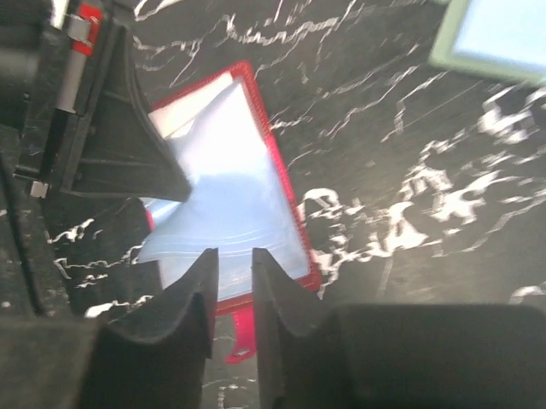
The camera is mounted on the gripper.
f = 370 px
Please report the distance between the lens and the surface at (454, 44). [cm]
22.7 cm
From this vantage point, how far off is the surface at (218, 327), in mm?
242 mm
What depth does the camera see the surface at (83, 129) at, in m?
0.176 m
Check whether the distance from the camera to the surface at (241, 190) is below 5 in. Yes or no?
no
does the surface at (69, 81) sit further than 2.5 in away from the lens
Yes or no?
yes
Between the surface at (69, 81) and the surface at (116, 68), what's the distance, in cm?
2.4 cm
